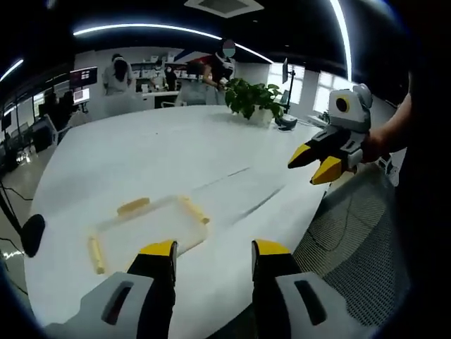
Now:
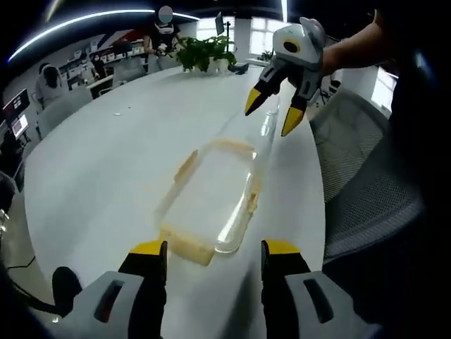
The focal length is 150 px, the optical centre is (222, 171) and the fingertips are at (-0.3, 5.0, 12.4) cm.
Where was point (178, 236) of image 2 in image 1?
[99, 248]
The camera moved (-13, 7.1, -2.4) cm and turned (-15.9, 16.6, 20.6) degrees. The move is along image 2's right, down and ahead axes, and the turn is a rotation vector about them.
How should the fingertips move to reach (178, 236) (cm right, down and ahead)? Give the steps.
Match in image 1: (99, 248)
Lens distortion: too large to triangulate
Estimated depth ~ 15.4 cm
Right of the camera ~ -5.0 cm
Down from the camera ~ 7.3 cm
From the fingertips = (right, down, depth) - fingertips = (-5.0, 7.3, 15.4) - (-0.3, 5.0, 12.4) = (-4.7, 2.3, 3.0) cm
If I closed now, would that point be between the fingertips? no
